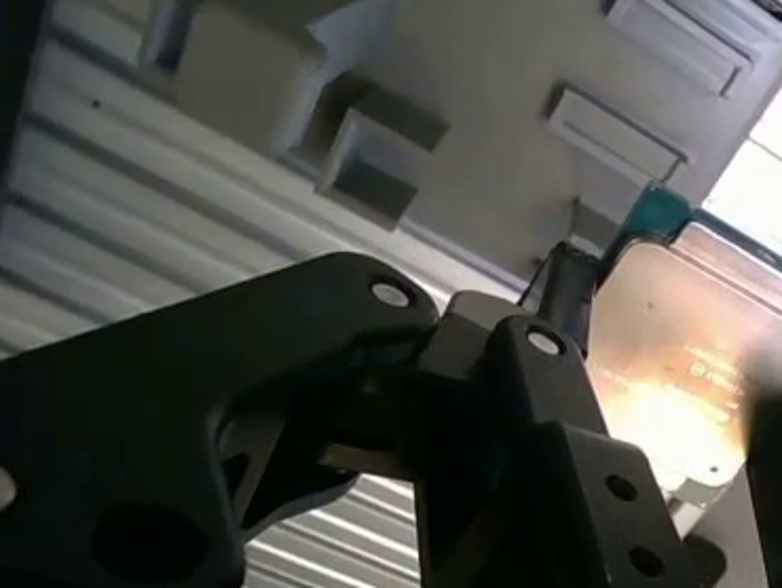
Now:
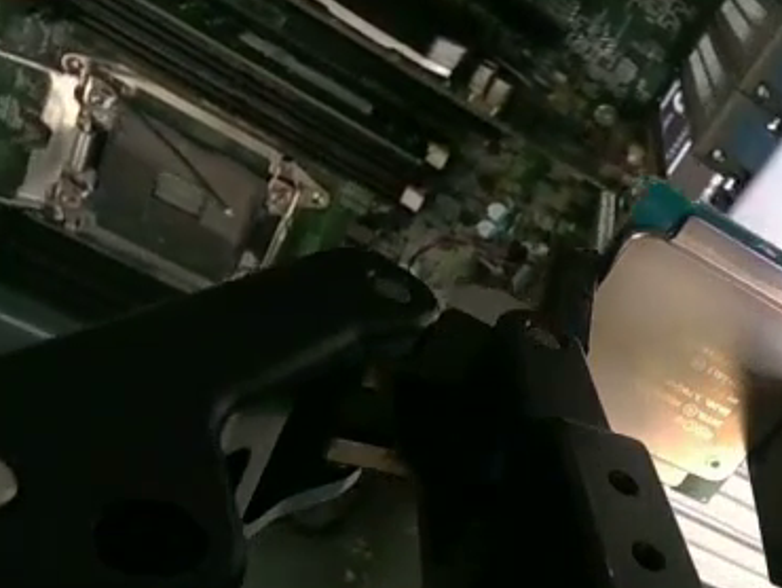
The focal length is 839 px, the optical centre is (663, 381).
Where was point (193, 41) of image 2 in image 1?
out of view
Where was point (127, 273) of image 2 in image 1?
out of view
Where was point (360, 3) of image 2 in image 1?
out of view
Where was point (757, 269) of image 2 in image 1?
moved
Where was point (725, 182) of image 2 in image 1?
out of view
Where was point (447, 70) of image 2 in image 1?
out of view
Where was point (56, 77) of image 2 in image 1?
out of view
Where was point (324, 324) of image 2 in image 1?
on the gripper
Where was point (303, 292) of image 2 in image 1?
on the gripper
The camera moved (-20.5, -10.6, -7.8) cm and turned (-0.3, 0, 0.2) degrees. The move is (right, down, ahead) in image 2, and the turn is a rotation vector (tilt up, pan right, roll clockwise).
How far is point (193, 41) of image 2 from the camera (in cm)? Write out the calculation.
Match in image 1: out of view, so can't triangulate
Depth by eye ≈ 30.8 cm
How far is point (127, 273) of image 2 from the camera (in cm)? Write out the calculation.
Match in image 1: out of view, so can't triangulate
Depth by eye ≈ 35.8 cm
